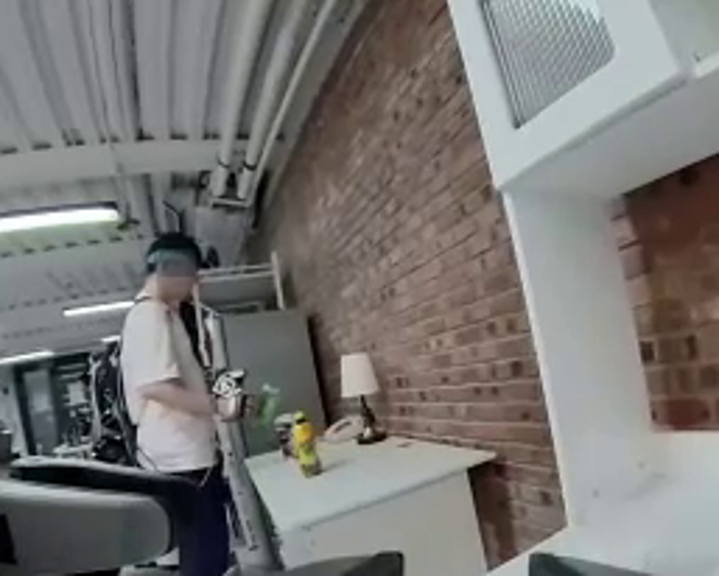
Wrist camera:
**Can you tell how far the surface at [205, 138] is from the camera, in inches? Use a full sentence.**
The surface at [205, 138] sits 124.3 in from the camera.

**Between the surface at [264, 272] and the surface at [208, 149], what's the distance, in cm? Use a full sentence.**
Between the surface at [264, 272] and the surface at [208, 149], the distance is 100.1 cm.

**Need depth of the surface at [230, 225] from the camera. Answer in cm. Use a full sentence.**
In this image, the depth of the surface at [230, 225] is roughly 396.9 cm.

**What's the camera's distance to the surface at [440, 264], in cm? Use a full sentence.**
From where the picture was taken, the surface at [440, 264] is about 132.1 cm away.

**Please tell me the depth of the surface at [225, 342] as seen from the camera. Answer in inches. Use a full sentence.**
The distance from the camera to the surface at [225, 342] is 95.1 in.

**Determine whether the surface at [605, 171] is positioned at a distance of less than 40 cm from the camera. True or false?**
False

